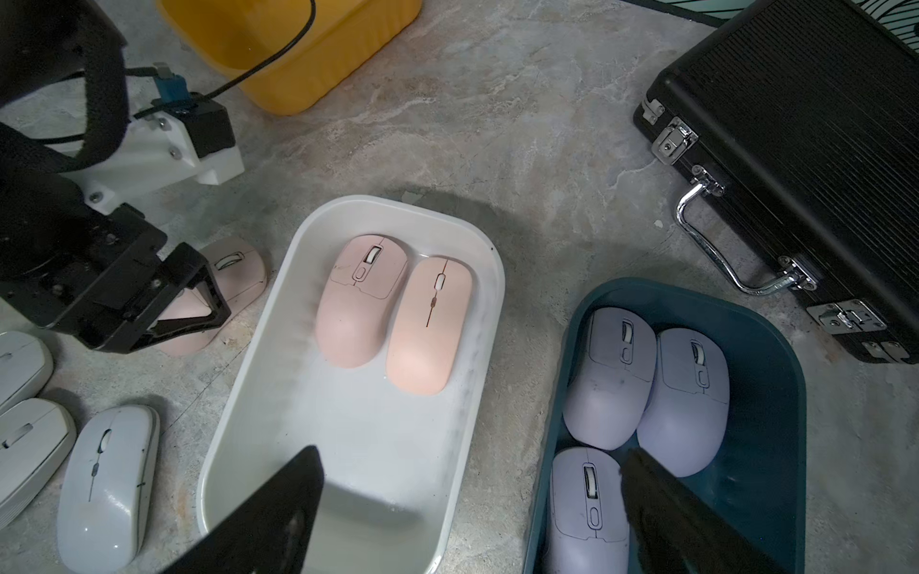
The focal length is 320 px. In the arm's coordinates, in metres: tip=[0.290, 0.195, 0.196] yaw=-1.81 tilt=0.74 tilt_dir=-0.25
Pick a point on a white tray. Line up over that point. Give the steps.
White tray: at (349, 447)
Going straight down, the gripper lands at: (463, 413)
Error right in the picture ≈ -0.096 m
Error up in the picture ≈ -0.027 m
Picture right, in the arm's axes = (cos(yaw), sin(yaw)) = (cos(-1.81), sin(-1.81)) = (-0.237, -0.972)
Picture up, in the arm's axes = (-sin(yaw), cos(yaw)) = (0.972, -0.237)
Move = error right * picture right + error up * picture up = -0.096 * (-0.237, -0.972) + (-0.027) * (0.972, -0.237) = (-0.003, 0.100) m
Target = tip + move = (0.290, 0.195) + (-0.003, 0.100) = (0.287, 0.295) m
Distance to move = sqrt((-0.003)^2 + 0.100^2) = 0.100 m
Already lined up (within 0.02 m)? 0.100 >= 0.02, so no
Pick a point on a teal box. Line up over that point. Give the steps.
Teal box: at (776, 447)
Going straight down, the gripper lands at: (463, 413)
Error right in the picture ≈ 0.221 m
Error up in the picture ≈ -0.017 m
Picture right, in the arm's axes = (cos(yaw), sin(yaw)) = (cos(-1.81), sin(-1.81)) = (-0.237, -0.972)
Picture up, in the arm's axes = (-sin(yaw), cos(yaw)) = (0.972, -0.237)
Move = error right * picture right + error up * picture up = 0.221 * (-0.237, -0.972) + (-0.017) * (0.972, -0.237) = (-0.069, -0.211) m
Target = tip + move = (0.290, 0.195) + (-0.069, -0.211) = (0.221, -0.016) m
Distance to move = sqrt((-0.069)^2 + (-0.211)^2) = 0.222 m
Already lined up (within 0.02 m)? 0.222 >= 0.02, so no
